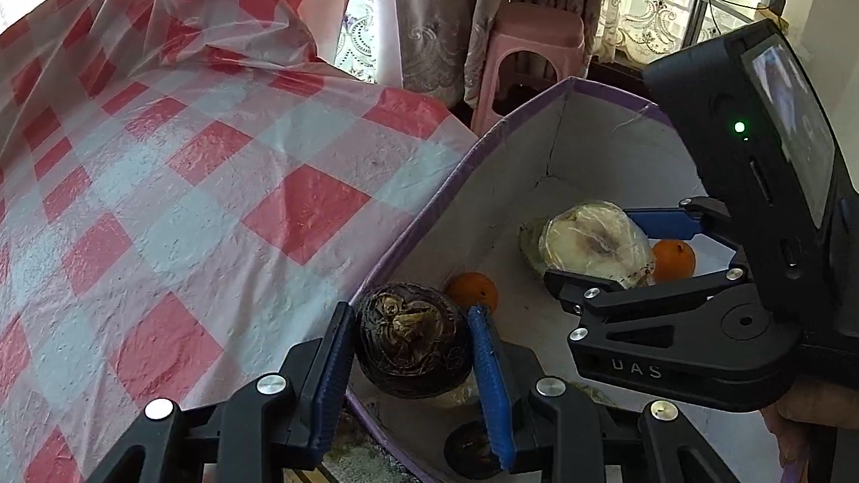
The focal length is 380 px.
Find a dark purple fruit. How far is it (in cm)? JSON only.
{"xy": [414, 345], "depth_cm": 10.6}
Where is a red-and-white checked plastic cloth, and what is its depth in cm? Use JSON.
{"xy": [163, 194], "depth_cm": 22.2}
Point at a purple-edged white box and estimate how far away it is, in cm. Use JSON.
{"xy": [429, 212], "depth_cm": 20.1}
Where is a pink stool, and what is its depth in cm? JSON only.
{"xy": [537, 24], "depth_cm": 96.2}
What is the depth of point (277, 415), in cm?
7.0
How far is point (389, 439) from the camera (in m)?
0.123
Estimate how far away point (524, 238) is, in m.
0.292
